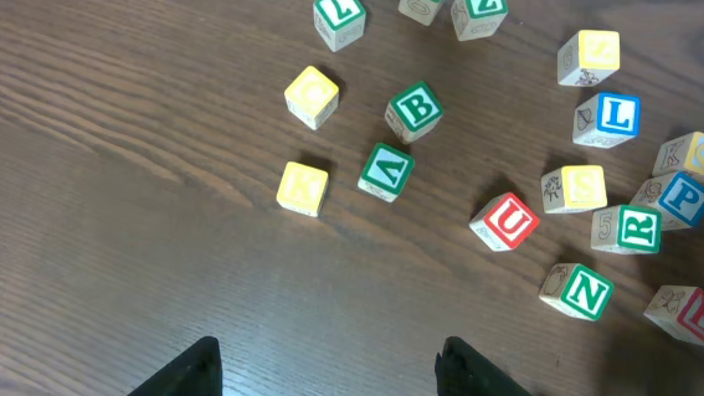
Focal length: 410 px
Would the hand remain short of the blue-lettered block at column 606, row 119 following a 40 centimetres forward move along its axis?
no

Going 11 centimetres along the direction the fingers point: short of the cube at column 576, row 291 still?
yes

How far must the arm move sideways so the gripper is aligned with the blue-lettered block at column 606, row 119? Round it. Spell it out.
right by twenty centimetres

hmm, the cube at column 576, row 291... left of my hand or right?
right

